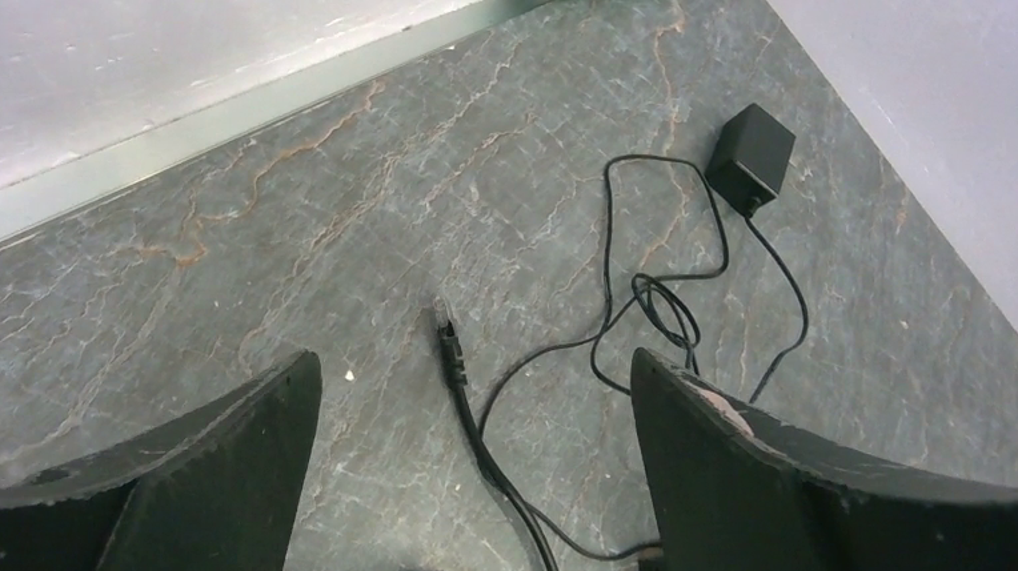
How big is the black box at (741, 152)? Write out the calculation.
Real size ≈ 6.0 cm
Edges: (720, 134), (781, 186)
Size in the image = √((781 − 720)² + (186 − 134)²) = 80 px
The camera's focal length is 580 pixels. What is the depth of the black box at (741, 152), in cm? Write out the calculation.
Depth = focal length × real size ÷ size in the image = 580 × 6.0 ÷ 80 = 43.5 cm
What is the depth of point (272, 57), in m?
0.295
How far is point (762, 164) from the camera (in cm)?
40.8
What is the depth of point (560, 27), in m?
0.406
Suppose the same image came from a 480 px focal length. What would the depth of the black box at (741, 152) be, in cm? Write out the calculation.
Depth = focal length × real size ÷ size in the image = 480 × 6.0 ÷ 80 = 36.0 cm
